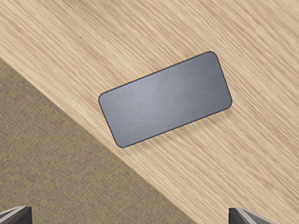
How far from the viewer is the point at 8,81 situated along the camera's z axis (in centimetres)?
121.8

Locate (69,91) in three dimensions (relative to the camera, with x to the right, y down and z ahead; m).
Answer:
(-0.099, -0.025, 0.313)

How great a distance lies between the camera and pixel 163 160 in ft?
1.06

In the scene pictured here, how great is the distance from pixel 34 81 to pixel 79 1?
4.37 inches

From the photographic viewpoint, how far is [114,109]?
307 mm

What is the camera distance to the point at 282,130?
318mm

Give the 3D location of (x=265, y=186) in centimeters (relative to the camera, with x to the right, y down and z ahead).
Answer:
(15.1, 9.6, 32.8)

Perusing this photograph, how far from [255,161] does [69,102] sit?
0.811 ft

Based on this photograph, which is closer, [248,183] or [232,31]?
[232,31]

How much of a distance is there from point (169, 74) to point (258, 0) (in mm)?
134

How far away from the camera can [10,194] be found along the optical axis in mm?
1293

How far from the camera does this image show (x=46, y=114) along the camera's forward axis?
1.24 metres

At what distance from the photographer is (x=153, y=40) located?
30.4 cm

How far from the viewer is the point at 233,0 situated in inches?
11.75

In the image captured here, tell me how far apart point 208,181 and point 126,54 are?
19.2 cm
